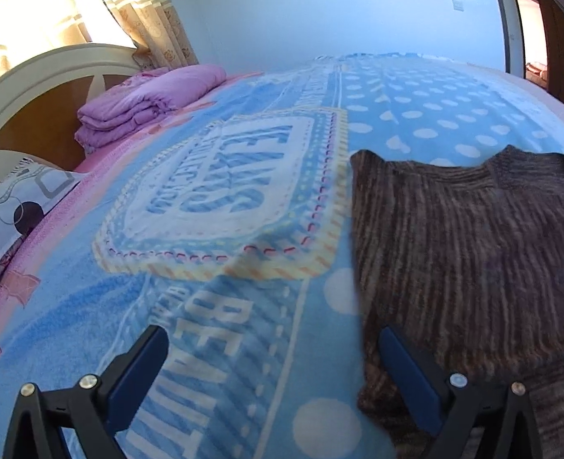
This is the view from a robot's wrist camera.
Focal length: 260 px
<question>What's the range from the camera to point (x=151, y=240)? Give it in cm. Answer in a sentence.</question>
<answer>The distance between the lens and point (x=151, y=240) is 20.9 centimeters.</answer>
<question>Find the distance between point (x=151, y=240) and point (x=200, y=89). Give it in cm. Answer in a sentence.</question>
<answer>In the real scene, point (x=151, y=240) and point (x=200, y=89) are separated by 80.7 centimeters, point to point.</answer>
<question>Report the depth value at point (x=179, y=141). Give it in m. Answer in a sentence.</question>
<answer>The depth of point (x=179, y=141) is 0.403 meters.</answer>
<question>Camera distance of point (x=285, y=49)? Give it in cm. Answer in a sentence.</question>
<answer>The depth of point (x=285, y=49) is 164.0 centimeters.</answer>
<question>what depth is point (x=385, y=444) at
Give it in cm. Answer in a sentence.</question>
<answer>The depth of point (x=385, y=444) is 7.0 centimeters.</answer>
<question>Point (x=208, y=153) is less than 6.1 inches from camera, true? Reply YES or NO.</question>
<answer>NO.</answer>
